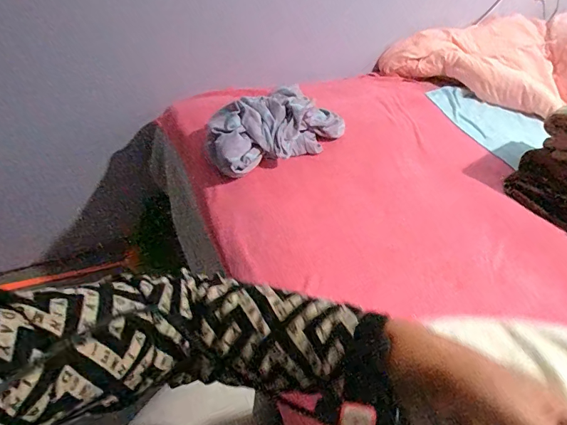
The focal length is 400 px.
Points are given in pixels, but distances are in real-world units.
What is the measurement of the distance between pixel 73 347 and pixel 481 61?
1306 mm

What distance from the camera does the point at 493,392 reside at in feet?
0.846

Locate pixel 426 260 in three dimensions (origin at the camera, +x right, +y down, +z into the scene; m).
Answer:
(0.247, 0.083, 0.667)

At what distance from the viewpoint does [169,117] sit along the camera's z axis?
98.9 centimetres

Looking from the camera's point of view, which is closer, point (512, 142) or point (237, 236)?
point (237, 236)

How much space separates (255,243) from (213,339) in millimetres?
354

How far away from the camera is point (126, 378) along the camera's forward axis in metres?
0.311

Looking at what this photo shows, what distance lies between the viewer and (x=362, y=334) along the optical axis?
309 millimetres

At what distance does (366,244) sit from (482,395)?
428mm

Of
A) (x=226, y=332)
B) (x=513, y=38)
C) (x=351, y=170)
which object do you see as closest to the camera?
(x=226, y=332)

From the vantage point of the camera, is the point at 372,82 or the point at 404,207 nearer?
the point at 404,207

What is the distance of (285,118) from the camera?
2.717 feet

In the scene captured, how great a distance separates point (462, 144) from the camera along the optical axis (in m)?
1.003

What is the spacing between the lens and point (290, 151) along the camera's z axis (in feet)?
2.825

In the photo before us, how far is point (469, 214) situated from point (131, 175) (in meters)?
0.728

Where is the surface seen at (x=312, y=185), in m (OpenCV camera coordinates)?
(0.060, -0.054, 0.793)

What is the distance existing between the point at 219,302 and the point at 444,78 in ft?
3.818

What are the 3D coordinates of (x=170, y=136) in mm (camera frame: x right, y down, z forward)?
(-257, -178, 973)

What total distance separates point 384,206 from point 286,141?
24.6cm

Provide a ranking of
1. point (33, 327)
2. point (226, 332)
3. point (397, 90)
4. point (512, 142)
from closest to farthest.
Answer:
point (33, 327) < point (226, 332) < point (512, 142) < point (397, 90)

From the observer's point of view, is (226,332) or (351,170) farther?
(351,170)

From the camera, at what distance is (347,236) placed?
691 mm

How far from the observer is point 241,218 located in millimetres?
715
